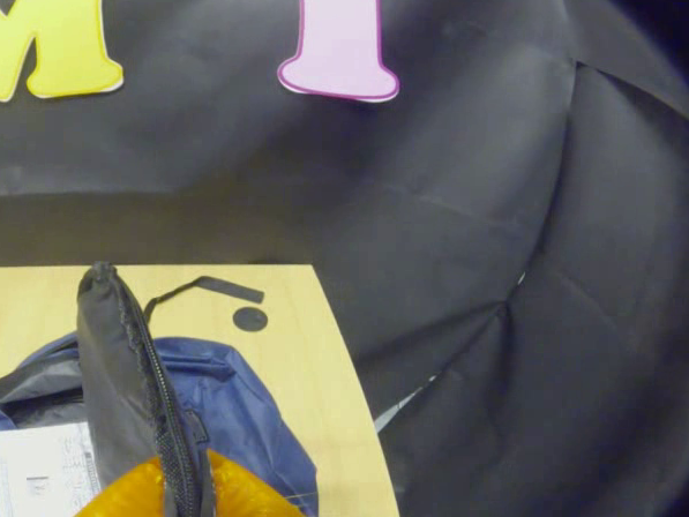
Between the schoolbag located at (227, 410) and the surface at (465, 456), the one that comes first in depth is the schoolbag located at (227, 410).
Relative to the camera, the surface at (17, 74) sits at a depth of 35.1 cm.
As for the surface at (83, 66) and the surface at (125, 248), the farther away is the surface at (125, 248).
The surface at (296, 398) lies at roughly 49.3 cm from the camera.
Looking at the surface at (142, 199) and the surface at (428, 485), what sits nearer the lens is the surface at (142, 199).
